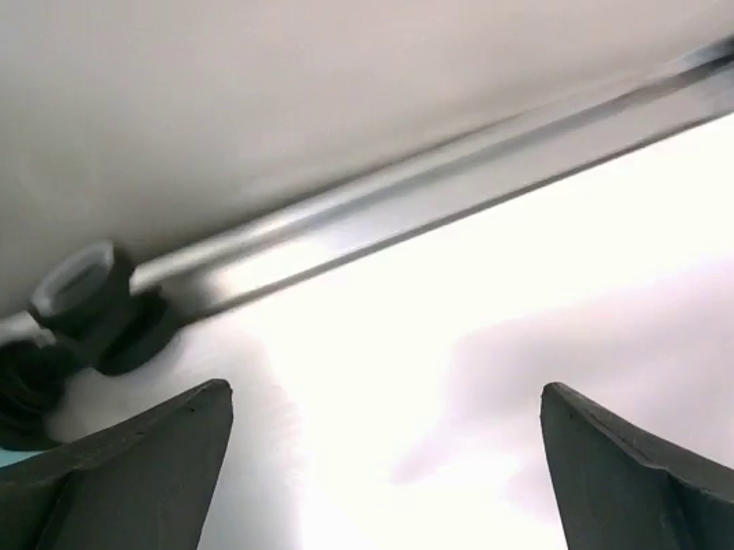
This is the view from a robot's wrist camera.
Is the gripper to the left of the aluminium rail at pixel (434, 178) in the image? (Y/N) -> Y
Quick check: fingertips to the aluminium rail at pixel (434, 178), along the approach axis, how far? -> 175 millimetres
